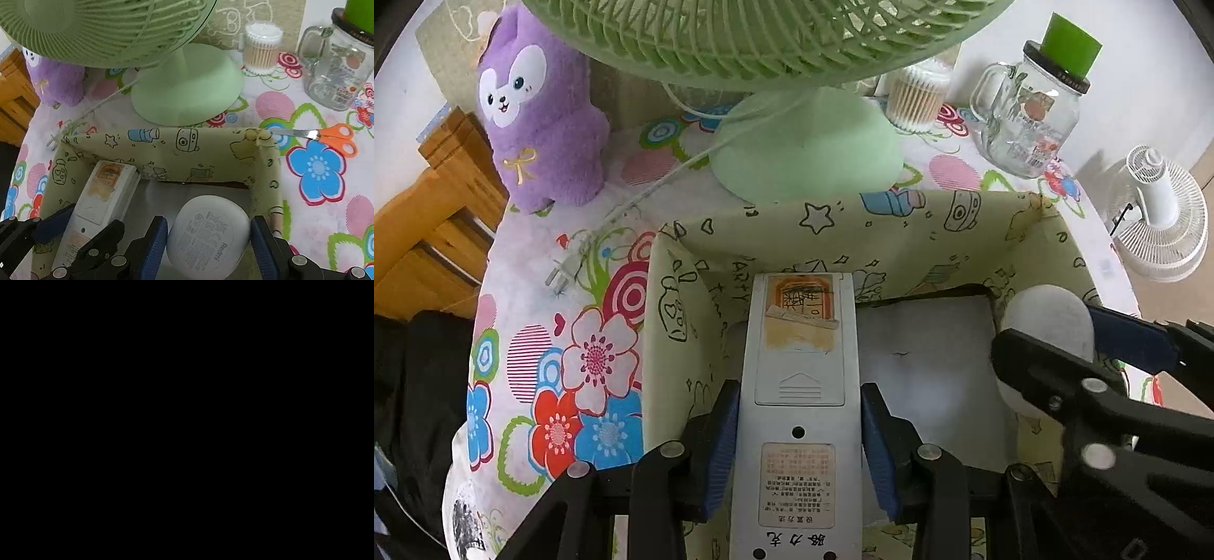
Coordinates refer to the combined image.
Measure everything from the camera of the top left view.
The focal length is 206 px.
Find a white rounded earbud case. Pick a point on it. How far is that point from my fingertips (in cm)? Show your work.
Where the fingertips would meet: pixel (209, 225), depth: about 12.9 cm
White rounded earbud case: pixel (209, 243), depth: about 10.7 cm
Forward = object depth - fingertip depth = 10.7 - 12.9 = -2.2 cm
Right of the fingertips: about -0.1 cm
Down from the fingertips: about 0.4 cm
Total distance = sqrt(forward^2 + right^2 + down^2) = sqrt((-2.2)^2 + (-0.1)^2 + 0.4^2) = 2.2 cm
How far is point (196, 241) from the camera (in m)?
0.109
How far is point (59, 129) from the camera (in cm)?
29.4
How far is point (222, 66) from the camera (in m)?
0.277
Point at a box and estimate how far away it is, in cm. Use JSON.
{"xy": [164, 141], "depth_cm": 15.1}
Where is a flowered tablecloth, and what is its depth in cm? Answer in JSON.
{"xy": [320, 174], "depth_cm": 22.5}
